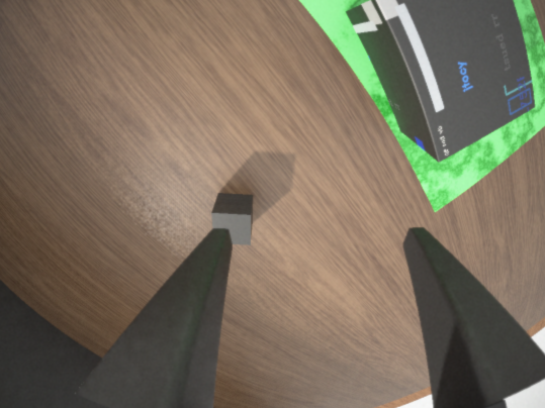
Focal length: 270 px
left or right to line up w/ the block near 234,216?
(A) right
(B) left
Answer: B
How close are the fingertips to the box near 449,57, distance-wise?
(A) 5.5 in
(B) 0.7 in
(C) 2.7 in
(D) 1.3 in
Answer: A
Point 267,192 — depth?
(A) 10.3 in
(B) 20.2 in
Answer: A
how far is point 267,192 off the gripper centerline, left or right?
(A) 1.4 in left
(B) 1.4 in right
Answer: A
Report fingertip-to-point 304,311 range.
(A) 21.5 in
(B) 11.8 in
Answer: B
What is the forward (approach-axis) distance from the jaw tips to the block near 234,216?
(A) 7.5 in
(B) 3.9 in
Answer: B
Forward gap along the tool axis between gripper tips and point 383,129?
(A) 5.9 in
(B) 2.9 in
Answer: A
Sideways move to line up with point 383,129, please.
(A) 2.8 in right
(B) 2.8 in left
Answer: A
